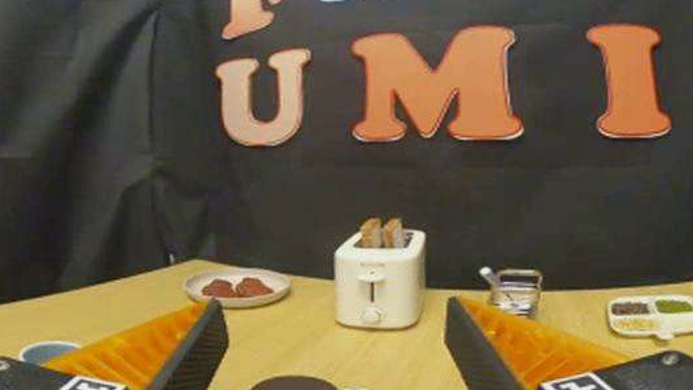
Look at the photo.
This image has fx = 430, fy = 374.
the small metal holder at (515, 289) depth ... 645 millimetres
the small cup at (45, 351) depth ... 344 millimetres
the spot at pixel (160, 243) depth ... 1182 millimetres
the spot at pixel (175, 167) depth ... 1191 millimetres
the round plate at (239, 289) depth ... 821 millimetres
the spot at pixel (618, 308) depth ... 588 millimetres
